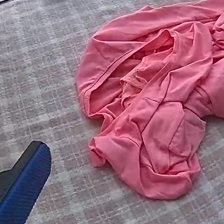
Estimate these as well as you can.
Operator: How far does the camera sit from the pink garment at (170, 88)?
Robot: 313 mm
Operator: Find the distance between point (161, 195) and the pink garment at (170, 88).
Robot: 131 mm
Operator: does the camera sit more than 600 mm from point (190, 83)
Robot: no
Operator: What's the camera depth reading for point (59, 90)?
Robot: 345 mm
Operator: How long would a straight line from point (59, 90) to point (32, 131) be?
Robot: 68 mm
